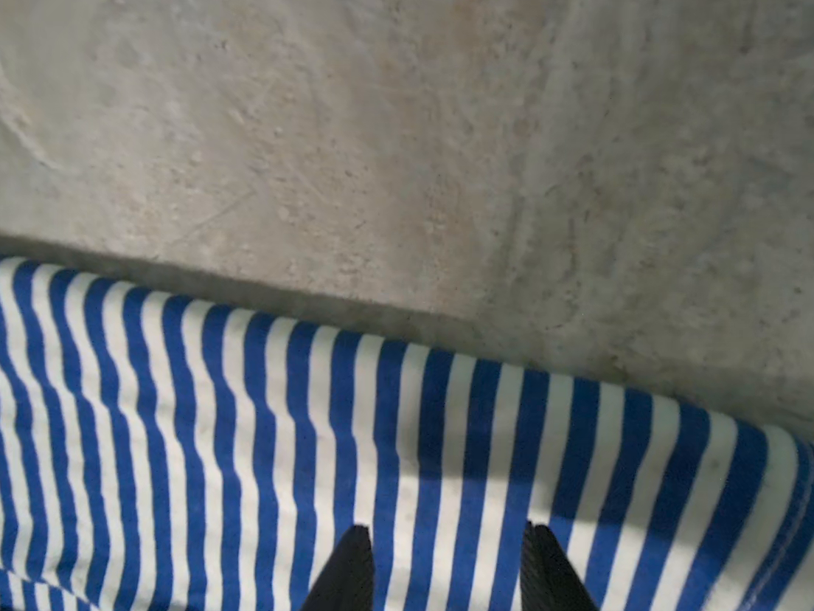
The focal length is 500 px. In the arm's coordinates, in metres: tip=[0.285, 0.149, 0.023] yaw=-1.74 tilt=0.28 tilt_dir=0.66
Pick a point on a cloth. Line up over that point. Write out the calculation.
Cloth: at (49, 473)
Going straight down, the gripper lands at: (449, 502)
Offset right in the picture ≈ -0.108 m
Offset up in the picture ≈ -0.010 m (measured parallel to the ground, though from here the point appears above the landing spot)
Picture right, in the arm's axes = (cos(yaw), sin(yaw)) = (cos(-1.74), sin(-1.74)) = (-0.168, -0.986)
Picture up, in the arm's axes = (-sin(yaw), cos(yaw)) = (0.986, -0.168)
Move = offset right * picture right + offset up * picture up = -0.108 * (-0.168, -0.986) + (-0.010) * (0.986, -0.168) = (0.008, 0.108) m
Target = tip + move = (0.285, 0.149) + (0.008, 0.108) = (0.293, 0.257) m
Length of the move = sqrt(0.008^2 + 0.108^2) = 0.108 m
Lined up to begin with (within 0.02 m)? 0.108 >= 0.02, so no
